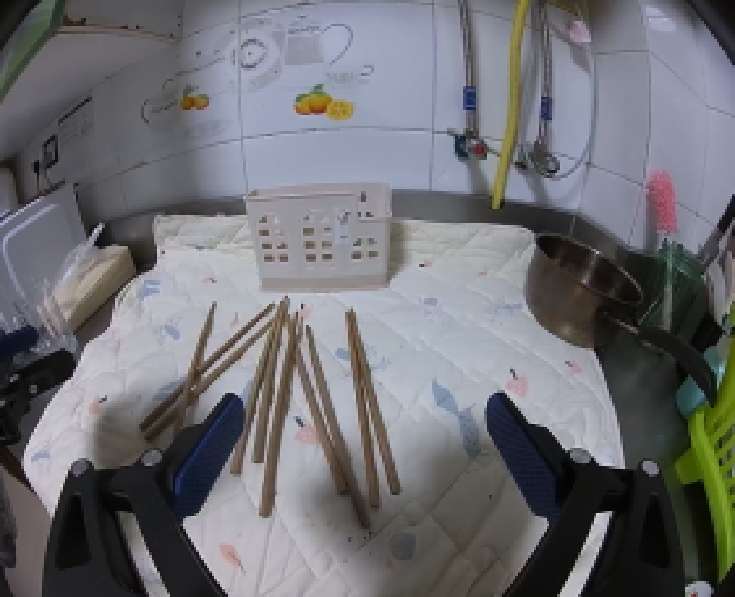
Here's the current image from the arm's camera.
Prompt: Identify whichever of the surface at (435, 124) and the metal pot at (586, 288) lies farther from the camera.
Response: I think the surface at (435, 124).

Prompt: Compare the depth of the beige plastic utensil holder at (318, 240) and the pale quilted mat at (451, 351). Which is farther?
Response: It would be the beige plastic utensil holder.

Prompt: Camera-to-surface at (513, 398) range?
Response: I'd say 260 mm.

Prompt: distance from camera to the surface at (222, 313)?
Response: Depth: 378 mm.

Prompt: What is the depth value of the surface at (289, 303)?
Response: I'd estimate 398 mm.

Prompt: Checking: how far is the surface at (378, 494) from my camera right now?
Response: Approximately 186 mm.

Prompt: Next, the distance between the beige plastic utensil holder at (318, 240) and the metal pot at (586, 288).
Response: approx 340 mm

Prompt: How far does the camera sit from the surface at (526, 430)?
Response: The depth is 76 mm.

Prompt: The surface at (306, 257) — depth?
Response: Around 397 mm.

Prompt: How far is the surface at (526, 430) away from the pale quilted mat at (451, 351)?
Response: Estimated: 251 mm.

